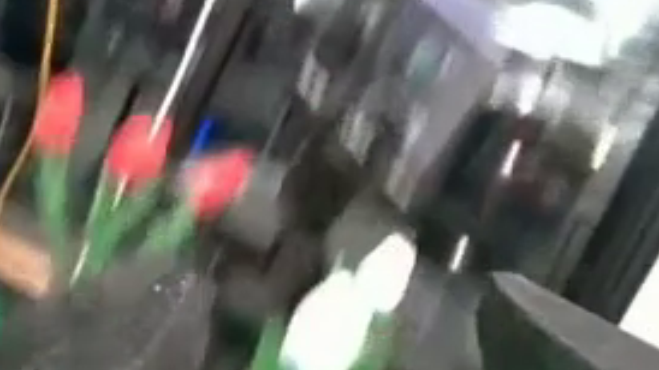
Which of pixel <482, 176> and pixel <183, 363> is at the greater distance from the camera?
Farther: pixel <482, 176>

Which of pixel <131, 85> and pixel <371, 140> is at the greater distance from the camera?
Farther: pixel <131, 85>

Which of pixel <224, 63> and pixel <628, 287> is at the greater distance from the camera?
Farther: pixel <224, 63>

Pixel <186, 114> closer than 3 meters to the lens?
Yep

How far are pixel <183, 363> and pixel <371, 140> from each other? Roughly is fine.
Roughly 0.7 meters in a straight line.

